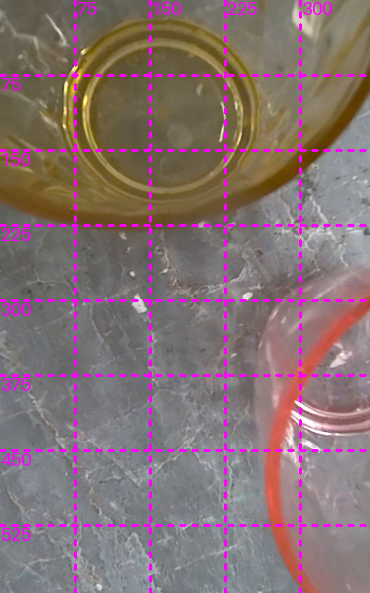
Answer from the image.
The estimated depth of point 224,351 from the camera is 16.6 cm.
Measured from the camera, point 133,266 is 16.3 cm away.
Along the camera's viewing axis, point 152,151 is 15.6 cm out.
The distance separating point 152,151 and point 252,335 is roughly 7.7 cm.
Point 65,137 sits 15.3 cm from the camera.
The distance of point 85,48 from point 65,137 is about 3.2 cm.
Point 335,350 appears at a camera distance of 16.5 cm.
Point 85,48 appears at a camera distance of 15.4 cm.
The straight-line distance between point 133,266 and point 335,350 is 8.0 cm.
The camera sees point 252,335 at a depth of 16.5 cm.
